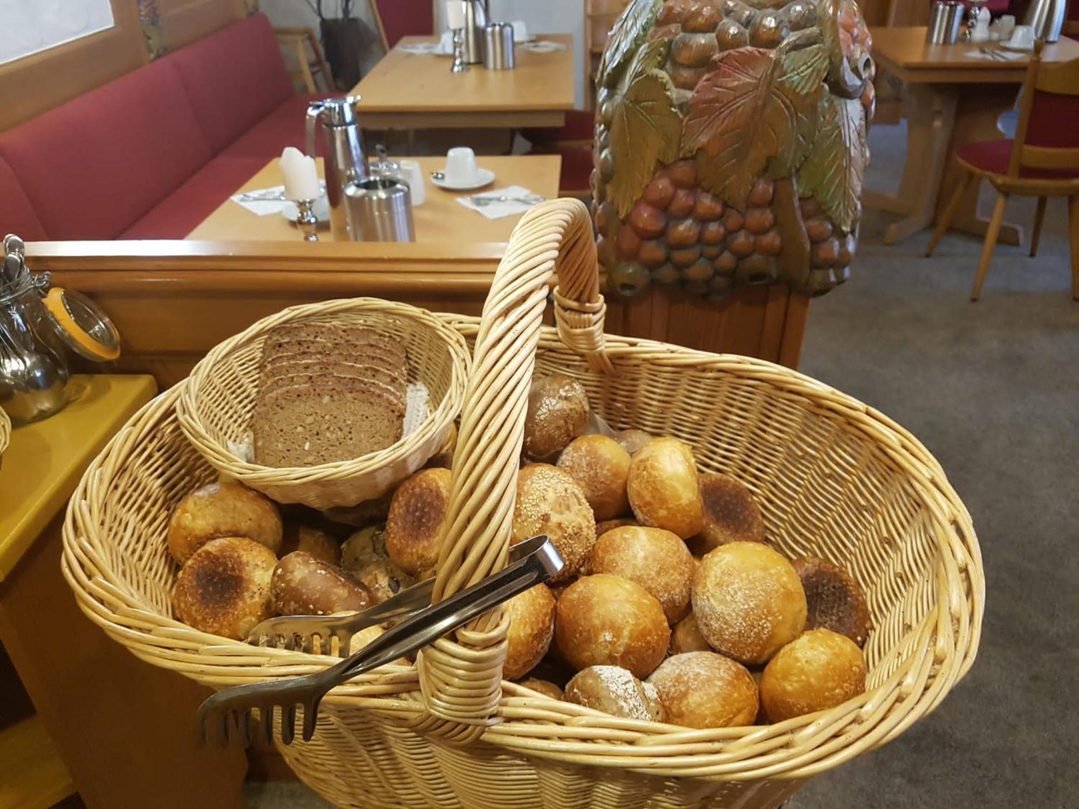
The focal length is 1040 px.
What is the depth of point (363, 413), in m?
0.935
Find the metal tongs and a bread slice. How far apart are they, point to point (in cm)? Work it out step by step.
Metal tongs: pixel (373, 655), depth: about 63.2 cm
Bread slice: pixel (322, 425), depth: about 93.0 cm
Gap across the image: about 16.3 cm
Depth gap = 93.0 - 63.2 = 29.8 cm
Distance = sqrt(gap across the image^2 + depth gap^2) = sqrt(16.3^2 + 29.8^2) = 34.0 cm
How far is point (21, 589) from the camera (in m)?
0.902
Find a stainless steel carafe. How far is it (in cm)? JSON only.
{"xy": [337, 154], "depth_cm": 154.7}
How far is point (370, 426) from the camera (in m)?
0.926
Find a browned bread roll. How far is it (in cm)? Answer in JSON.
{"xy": [748, 601], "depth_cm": 78.2}
